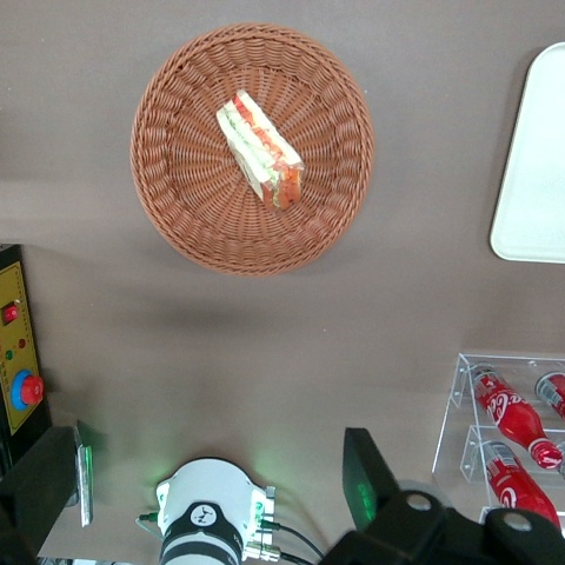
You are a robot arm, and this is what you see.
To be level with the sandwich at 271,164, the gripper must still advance 34.5 cm.
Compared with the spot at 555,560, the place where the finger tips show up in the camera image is higher.
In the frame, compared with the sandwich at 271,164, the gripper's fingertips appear lower.
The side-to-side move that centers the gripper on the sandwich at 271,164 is 4.0 cm to the right.
